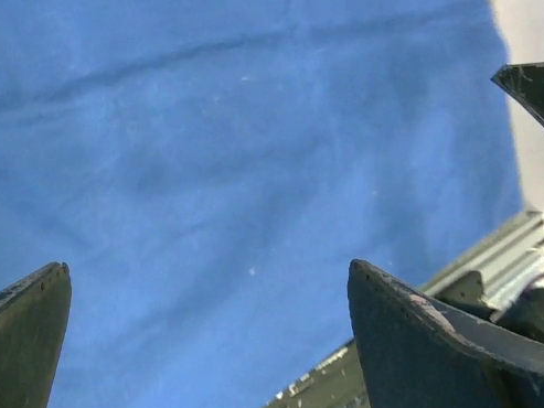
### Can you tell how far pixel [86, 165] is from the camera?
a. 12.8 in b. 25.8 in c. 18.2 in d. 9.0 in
a

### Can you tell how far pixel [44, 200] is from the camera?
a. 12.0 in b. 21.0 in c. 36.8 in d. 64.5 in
a

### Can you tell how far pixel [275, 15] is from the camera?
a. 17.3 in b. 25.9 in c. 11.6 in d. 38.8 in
a

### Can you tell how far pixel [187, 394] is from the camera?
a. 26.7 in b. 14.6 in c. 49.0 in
b

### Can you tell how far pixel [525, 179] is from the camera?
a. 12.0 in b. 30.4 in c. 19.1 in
b

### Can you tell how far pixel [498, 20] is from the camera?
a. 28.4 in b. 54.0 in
a

